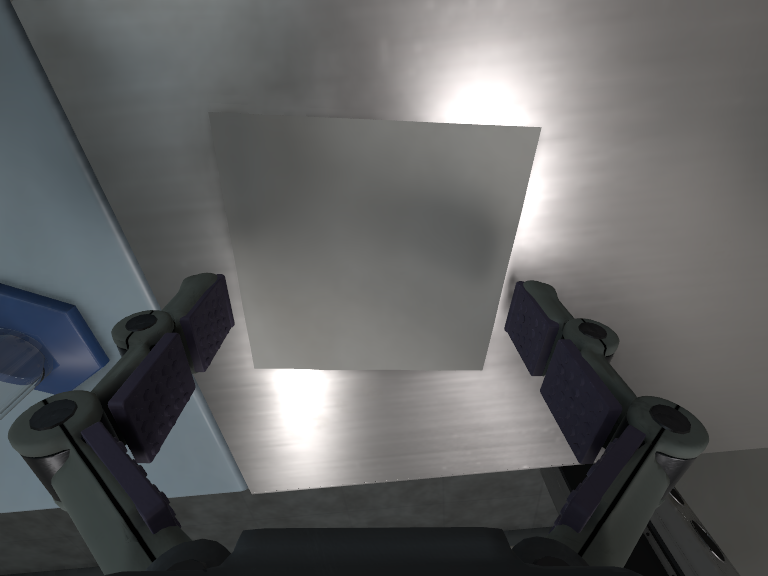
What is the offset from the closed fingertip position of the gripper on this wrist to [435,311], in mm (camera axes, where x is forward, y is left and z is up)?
(34, -29, -6)

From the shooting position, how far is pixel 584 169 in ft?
0.469

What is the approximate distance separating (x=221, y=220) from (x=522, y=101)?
123 millimetres

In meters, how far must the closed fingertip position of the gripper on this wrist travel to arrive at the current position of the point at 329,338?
0.049

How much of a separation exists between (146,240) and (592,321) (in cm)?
17.0

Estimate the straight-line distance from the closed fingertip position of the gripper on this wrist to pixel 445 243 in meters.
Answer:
0.042

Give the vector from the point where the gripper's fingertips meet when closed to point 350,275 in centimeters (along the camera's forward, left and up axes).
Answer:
(2.3, 1.0, 1.1)

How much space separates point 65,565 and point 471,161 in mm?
3139

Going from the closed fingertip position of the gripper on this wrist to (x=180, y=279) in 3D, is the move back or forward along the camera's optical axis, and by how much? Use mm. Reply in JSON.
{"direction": "forward", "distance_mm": 21}

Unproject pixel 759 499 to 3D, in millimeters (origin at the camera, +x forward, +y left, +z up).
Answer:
(1152, -1187, -669)

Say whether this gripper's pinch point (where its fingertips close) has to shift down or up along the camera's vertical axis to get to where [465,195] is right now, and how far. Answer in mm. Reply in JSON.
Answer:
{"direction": "up", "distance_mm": 42}

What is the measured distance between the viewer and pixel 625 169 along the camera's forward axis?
144 millimetres

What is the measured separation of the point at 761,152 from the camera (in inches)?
5.60

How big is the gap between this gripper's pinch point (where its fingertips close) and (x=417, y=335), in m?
0.050

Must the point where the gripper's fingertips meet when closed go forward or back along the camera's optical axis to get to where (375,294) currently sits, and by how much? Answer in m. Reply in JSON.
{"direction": "forward", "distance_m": 0.028}

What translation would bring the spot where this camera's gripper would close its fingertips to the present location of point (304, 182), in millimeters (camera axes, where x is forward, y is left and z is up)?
(1, 26, 46)

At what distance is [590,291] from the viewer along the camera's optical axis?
17.2 cm

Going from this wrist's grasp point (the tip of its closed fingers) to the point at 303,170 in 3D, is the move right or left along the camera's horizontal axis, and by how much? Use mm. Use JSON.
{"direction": "left", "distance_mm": 26}

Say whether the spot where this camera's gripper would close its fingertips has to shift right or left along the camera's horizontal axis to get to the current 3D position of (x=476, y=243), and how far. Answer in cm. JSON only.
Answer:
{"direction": "right", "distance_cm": 4.4}

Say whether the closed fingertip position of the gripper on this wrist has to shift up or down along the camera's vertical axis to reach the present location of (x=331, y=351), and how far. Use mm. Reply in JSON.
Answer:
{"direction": "down", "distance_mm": 27}
